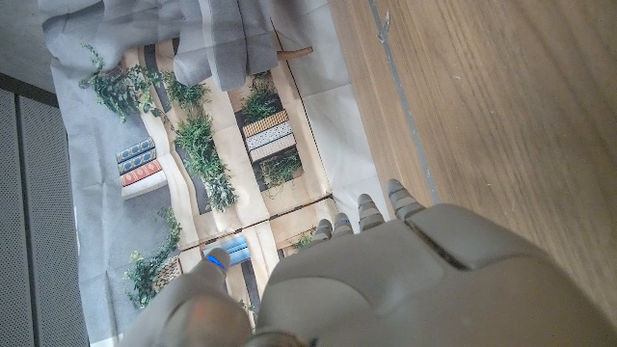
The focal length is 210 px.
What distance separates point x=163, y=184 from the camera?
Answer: 60.6 cm.
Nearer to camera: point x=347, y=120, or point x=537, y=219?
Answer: Point x=537, y=219.
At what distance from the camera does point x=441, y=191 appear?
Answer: 23.9 cm.
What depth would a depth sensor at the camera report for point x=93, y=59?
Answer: 64.3 cm.
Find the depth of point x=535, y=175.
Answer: 12.5 cm.
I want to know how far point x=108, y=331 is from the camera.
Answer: 53.5 cm.
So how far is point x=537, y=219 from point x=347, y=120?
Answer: 45.1 cm.
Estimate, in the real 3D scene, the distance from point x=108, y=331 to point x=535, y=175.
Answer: 83.0 cm.
